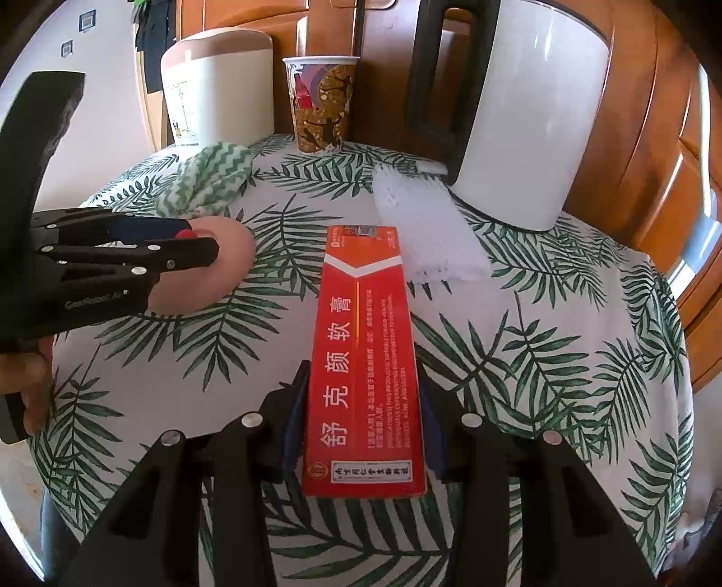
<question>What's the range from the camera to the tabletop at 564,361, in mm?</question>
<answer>About 142 millimetres.</answer>
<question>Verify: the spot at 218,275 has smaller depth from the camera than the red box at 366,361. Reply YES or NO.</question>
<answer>NO.</answer>
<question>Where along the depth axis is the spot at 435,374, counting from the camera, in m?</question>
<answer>About 0.137 metres.</answer>
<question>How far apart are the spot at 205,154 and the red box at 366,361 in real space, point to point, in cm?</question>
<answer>About 25.5 centimetres.</answer>
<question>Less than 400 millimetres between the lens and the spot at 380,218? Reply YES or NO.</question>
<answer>YES.</answer>
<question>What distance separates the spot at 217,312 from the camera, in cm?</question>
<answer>About 15.5 centimetres.</answer>
